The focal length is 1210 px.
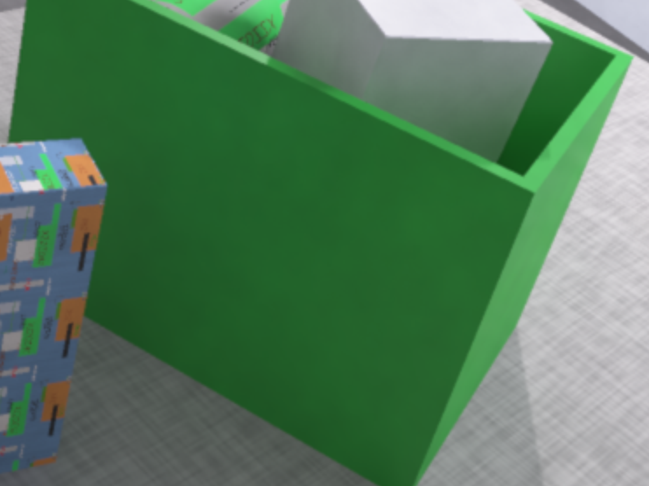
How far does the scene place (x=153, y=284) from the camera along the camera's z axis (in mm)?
718

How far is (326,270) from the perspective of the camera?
65.5 centimetres

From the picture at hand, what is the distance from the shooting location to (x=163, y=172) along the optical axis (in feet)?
2.22

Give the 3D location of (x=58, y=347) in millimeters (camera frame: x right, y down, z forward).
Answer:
(-132, 52, 608)

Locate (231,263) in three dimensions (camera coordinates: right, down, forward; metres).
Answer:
(-0.052, 0.011, 0.683)

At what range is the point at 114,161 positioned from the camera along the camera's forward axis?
27.11 inches

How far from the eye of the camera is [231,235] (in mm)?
674

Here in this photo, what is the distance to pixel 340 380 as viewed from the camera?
0.69 metres

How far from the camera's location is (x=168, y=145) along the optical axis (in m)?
0.67

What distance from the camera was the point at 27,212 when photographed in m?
0.54

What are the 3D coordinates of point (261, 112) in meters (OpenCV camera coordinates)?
(-0.033, -0.068, 0.627)

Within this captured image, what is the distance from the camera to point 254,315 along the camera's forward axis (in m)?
0.69
